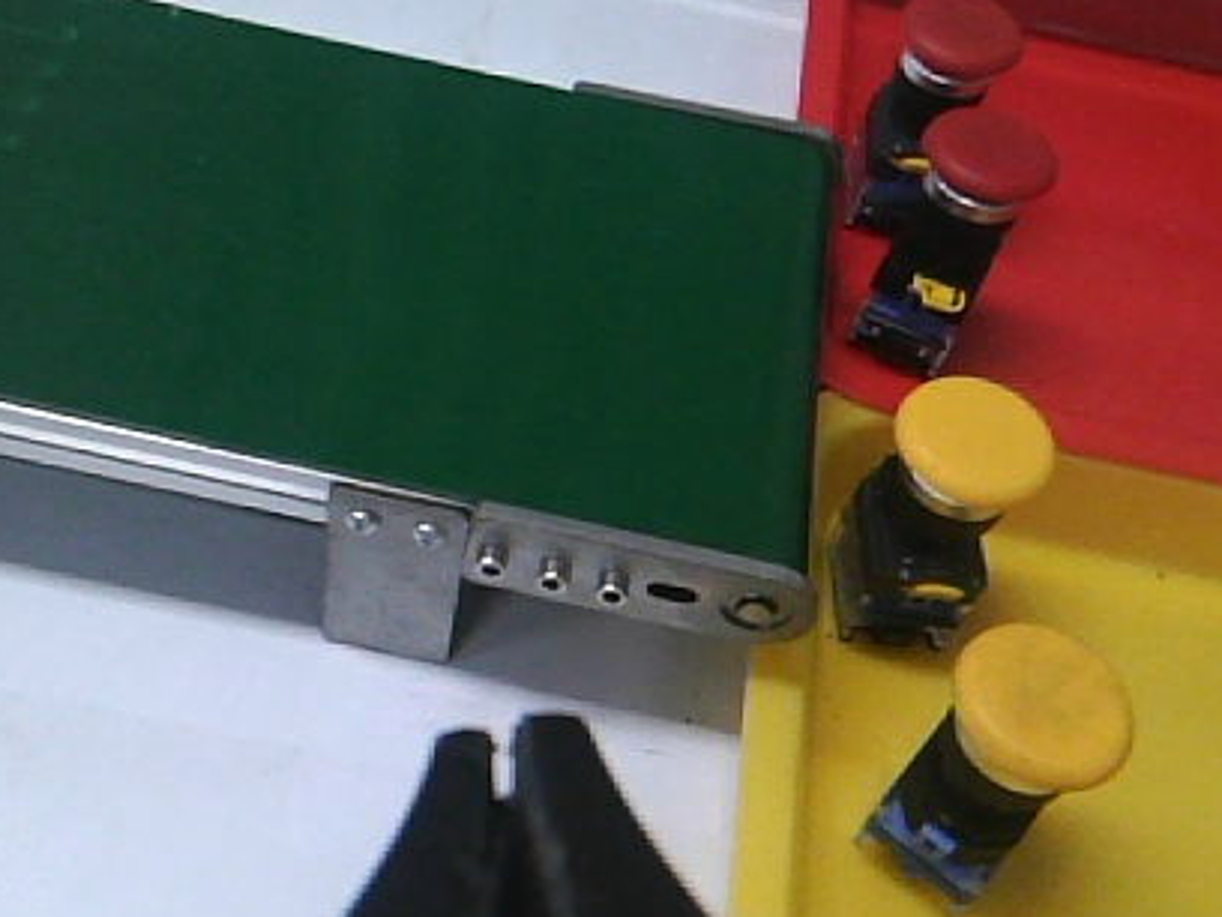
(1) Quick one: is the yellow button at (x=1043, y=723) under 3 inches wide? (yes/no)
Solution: Yes
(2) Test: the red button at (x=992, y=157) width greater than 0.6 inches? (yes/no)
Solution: Yes
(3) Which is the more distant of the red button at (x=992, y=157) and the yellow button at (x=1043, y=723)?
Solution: The red button
